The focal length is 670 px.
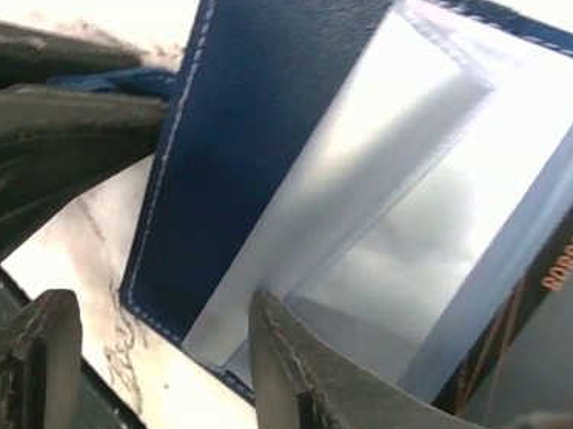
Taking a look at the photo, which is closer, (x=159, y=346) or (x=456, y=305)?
(x=456, y=305)

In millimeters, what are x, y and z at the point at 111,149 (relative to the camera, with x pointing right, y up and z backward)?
(-40, 15, -149)

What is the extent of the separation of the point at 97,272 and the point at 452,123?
109 millimetres

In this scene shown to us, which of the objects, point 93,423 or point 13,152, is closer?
point 13,152

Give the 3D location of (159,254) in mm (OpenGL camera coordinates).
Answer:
(-32, -10, -165)

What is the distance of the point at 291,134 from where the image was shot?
141mm

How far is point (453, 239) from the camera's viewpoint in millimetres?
141

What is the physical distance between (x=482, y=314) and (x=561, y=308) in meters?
0.014

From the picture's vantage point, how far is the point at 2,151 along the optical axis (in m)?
0.125

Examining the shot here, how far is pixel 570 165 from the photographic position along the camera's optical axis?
12.8 centimetres

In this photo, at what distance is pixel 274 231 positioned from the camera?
0.493 ft

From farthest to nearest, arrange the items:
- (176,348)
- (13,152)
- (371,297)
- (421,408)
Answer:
(176,348) > (371,297) > (13,152) > (421,408)

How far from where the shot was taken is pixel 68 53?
0.142 meters

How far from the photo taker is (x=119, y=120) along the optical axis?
0.141 meters

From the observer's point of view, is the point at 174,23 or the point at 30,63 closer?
the point at 30,63

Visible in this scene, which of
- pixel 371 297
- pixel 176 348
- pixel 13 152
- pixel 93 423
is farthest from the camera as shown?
pixel 93 423

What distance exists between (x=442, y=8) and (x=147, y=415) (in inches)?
5.37

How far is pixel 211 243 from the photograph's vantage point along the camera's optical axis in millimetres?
157

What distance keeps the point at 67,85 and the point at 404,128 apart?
73 millimetres

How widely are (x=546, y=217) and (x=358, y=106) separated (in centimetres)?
4.0

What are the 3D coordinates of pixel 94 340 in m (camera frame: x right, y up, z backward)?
(-0.059, -0.039, -0.198)

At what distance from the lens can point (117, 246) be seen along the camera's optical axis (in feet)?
0.607

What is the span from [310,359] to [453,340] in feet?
0.166
